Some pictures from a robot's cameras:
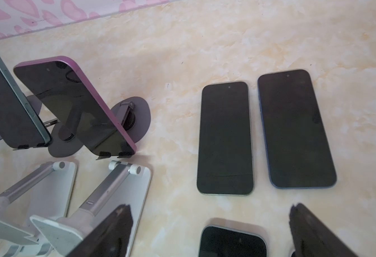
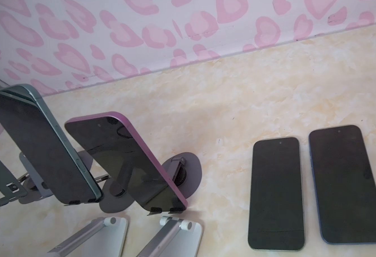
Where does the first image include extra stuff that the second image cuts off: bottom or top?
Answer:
bottom
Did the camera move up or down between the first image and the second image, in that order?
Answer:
up
